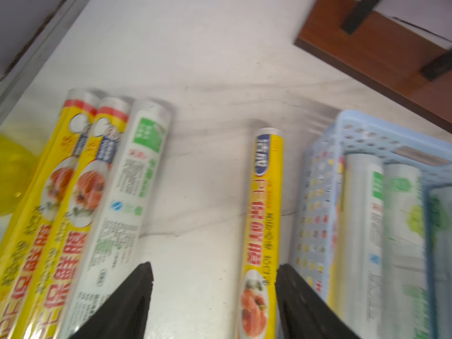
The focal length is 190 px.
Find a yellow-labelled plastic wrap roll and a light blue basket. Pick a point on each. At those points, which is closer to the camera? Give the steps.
Yellow-labelled plastic wrap roll: pixel (256, 313), depth: about 20.0 cm
Light blue basket: pixel (357, 133), depth: about 22.3 cm
Compare the depths: 20.0 < 22.3
Closer: yellow-labelled plastic wrap roll
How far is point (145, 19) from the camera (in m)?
0.320
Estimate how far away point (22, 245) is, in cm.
18.7
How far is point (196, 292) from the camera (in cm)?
22.4
